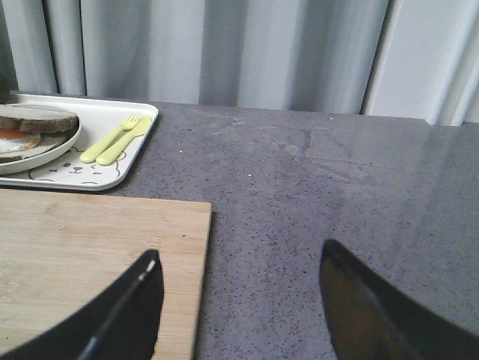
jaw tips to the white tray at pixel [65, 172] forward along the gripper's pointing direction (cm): 35.6
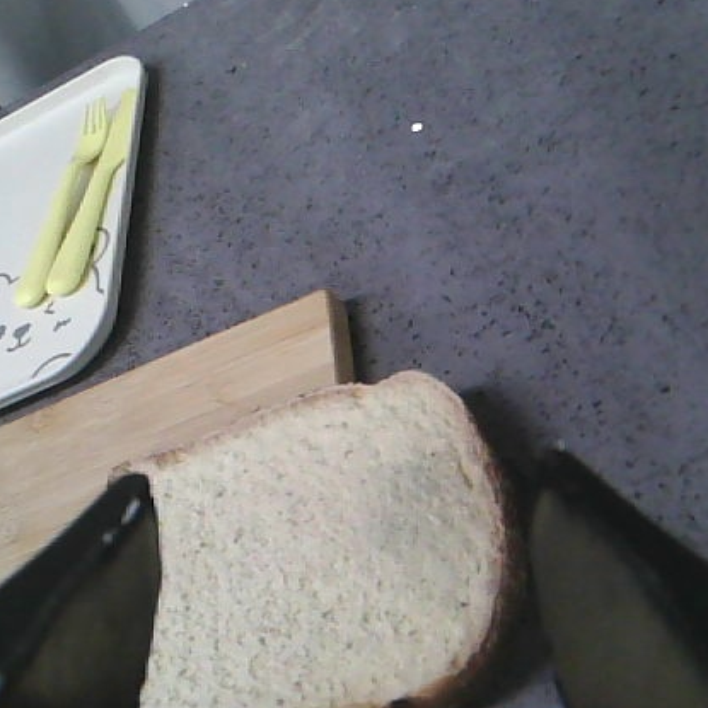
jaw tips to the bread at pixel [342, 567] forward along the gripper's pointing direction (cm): 9.9
